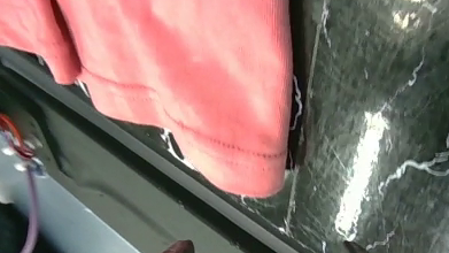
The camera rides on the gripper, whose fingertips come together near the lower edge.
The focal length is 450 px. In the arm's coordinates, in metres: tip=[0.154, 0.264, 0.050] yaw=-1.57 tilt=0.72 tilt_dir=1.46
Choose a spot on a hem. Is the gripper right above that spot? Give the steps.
Hem: pixel (226, 165)
Where the gripper would land: (339, 179)
Gap right in the picture ~ -0.037 m
Gap up in the picture ~ 0.001 m
Picture right, in the arm's axes = (cos(yaw), sin(yaw)) = (cos(-1.57), sin(-1.57)) = (0.001, -1.000)
Picture up, in the arm's axes = (-sin(yaw), cos(yaw)) = (1.000, 0.001)
Move = gap right * picture right + gap up * picture up = -0.037 * (0.001, -1.000) + 0.001 * (1.000, 0.001) = (0.001, 0.037) m
Target = tip + move = (0.154, 0.264) + (0.001, 0.037) = (0.155, 0.301) m
Distance to move = sqrt(0.001**2 + 0.037**2) = 0.037 m
Lined up (within 0.02 m)? 0.037 >= 0.02, so no
